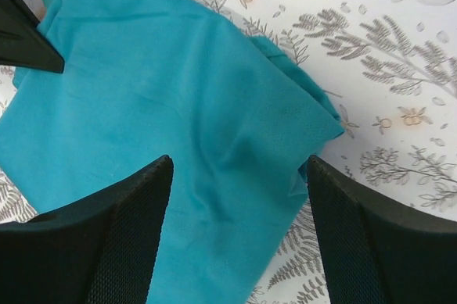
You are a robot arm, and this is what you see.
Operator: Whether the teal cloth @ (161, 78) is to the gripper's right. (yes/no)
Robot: no
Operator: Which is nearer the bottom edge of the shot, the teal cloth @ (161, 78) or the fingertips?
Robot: the fingertips
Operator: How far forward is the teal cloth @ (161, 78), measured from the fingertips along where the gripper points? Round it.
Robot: about 8 centimetres
